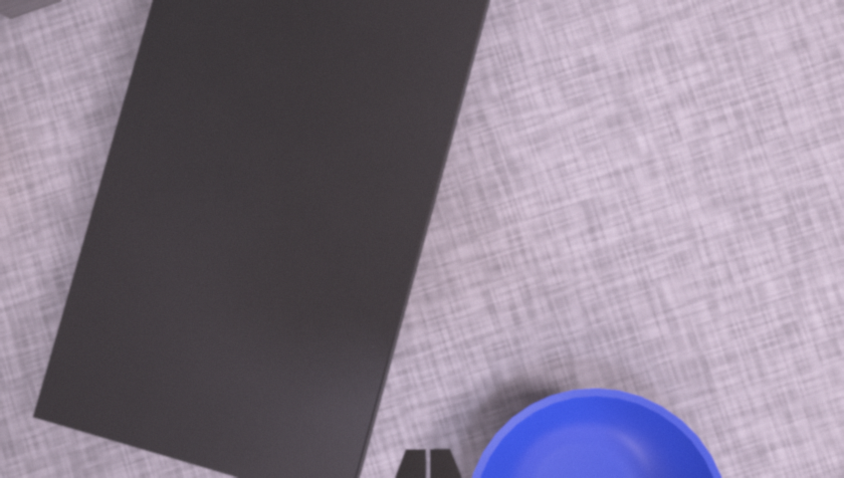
Which is the shorter reach from the fingertips, the box near (x=261, y=230) or pixel (x=777, y=144)? Return JSON.
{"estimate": "box near (x=261, y=230)"}
What two moves in the plane perpendicular to the gripper's axis would put the TCP in line with pixel (x=86, y=87), in inches? Return JSON. Positive means left and up.
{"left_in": 6.2, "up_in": 5.2}
Is the separation between pixel (x=312, y=407) and the tool tip below 2 inches? Return JSON.
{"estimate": false}
how much further does the gripper need to advance to be level with pixel (x=86, y=87)
Use inches. Return JSON.
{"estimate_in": 4.3}
